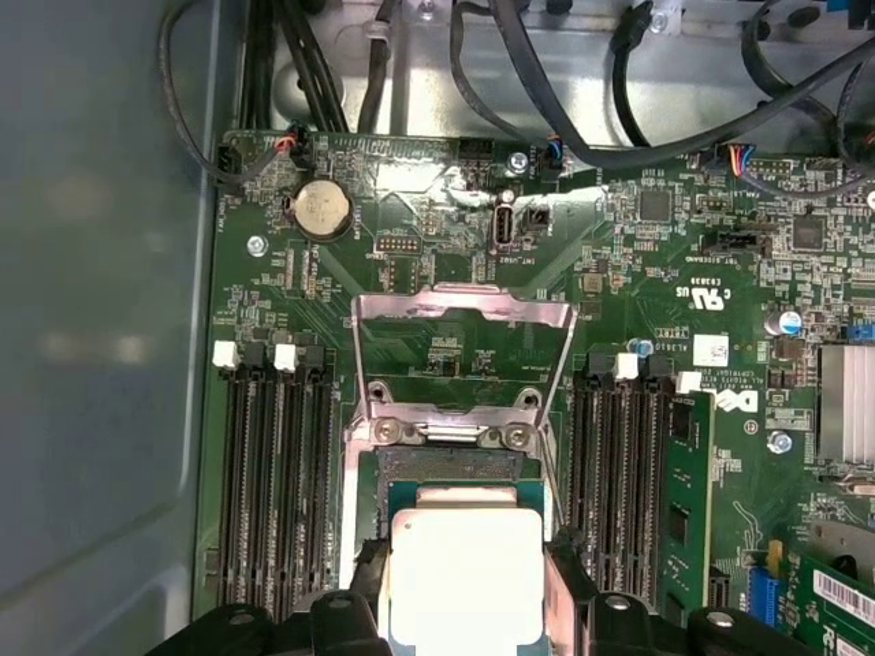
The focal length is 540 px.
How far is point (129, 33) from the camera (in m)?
0.147
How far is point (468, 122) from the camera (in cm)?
21.8
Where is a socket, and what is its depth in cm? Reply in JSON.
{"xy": [451, 468], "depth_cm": 19.2}
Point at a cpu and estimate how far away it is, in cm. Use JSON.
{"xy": [462, 574], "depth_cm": 14.8}
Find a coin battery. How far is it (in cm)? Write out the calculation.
Pixel: (323, 207)
Edges: (301, 187), (344, 230)
Apparent size = sqrt((344 - 301)**2 + (230 - 187)**2) = 61 px
Real size ~ 2.2 cm
Distance from the camera = focal length * real size / apparent size = 540 * 2.2 / 61 = 19.5 cm
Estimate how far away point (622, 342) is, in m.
0.201
